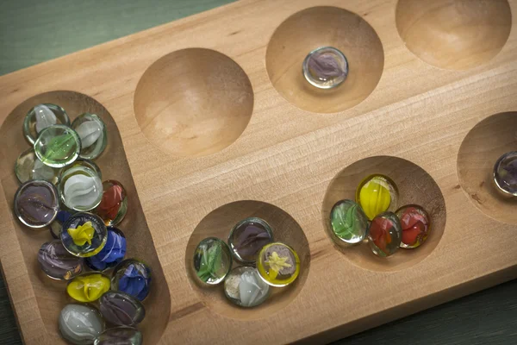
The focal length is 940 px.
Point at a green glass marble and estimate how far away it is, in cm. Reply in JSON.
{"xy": [58, 146], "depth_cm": 35.7}
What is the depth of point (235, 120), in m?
0.375
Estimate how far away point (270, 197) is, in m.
0.352
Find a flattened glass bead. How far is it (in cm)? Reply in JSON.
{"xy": [36, 203], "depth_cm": 35.1}
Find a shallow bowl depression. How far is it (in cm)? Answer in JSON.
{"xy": [222, 231], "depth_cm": 36.3}
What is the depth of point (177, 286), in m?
0.346
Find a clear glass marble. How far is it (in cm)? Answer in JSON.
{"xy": [326, 67], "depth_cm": 37.2}
